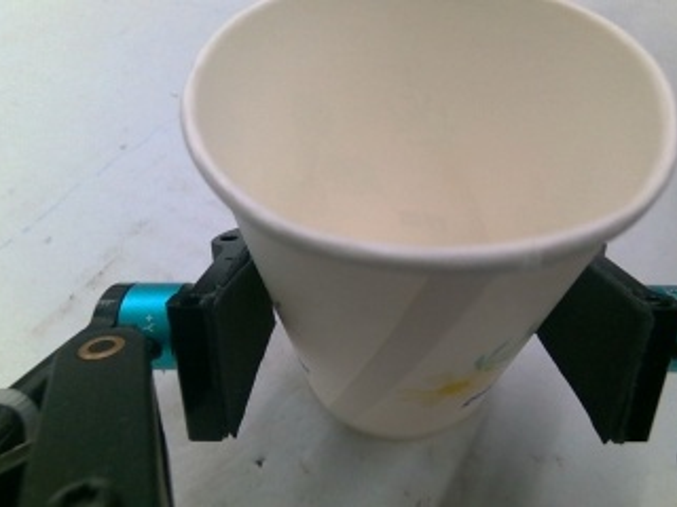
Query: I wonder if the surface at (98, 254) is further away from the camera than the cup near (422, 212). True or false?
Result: true
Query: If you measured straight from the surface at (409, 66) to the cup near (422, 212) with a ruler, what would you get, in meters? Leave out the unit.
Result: 0.031
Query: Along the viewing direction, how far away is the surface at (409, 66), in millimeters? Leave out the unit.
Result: 84
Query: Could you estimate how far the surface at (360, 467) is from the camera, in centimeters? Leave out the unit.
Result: 10.9
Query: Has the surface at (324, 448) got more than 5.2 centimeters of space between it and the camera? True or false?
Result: true
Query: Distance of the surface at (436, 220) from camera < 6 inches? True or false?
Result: true
